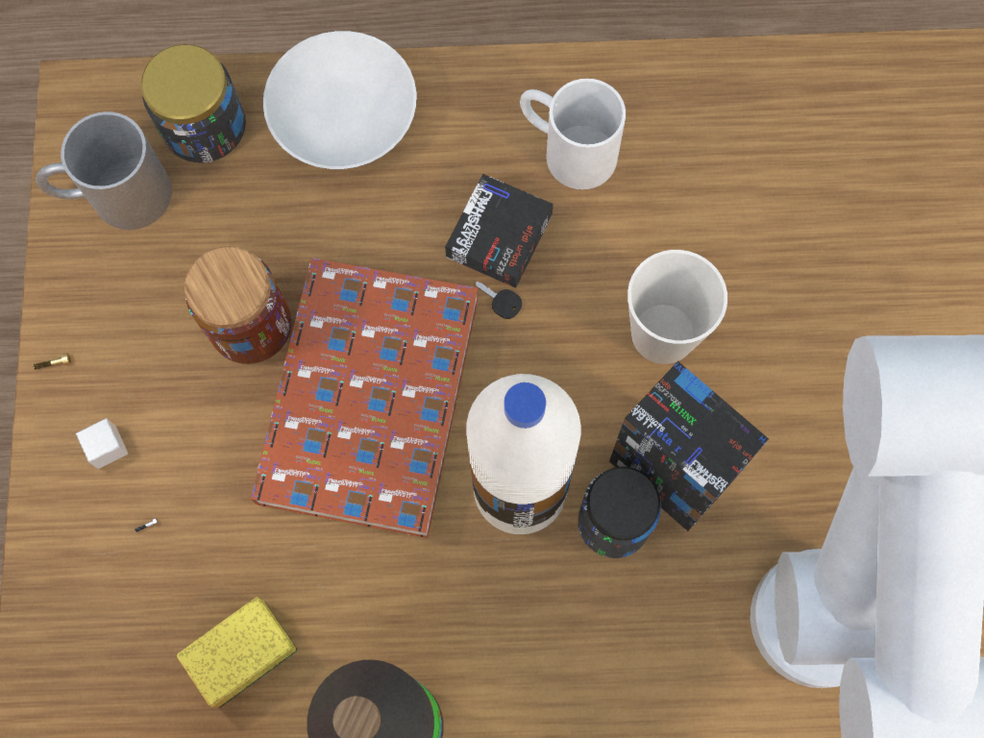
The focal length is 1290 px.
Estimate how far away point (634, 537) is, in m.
1.09
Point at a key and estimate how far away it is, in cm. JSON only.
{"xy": [503, 301], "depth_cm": 125.9}
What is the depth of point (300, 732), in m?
1.15
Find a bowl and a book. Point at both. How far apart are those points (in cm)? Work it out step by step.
Bowl: pixel (339, 100), depth ≈ 132.2 cm
Book: pixel (366, 398), depth ≈ 120.5 cm
Difference in the image plane ≈ 30.6 cm
Depth difference = 132.2 − 120.5 = 11.7 cm
Distance = √(difference in the image plane² + depth difference²) = √(30.6² + 11.7²) = 32.8 cm
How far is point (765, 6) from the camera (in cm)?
226.6
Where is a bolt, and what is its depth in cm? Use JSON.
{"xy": [55, 361], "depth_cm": 124.1}
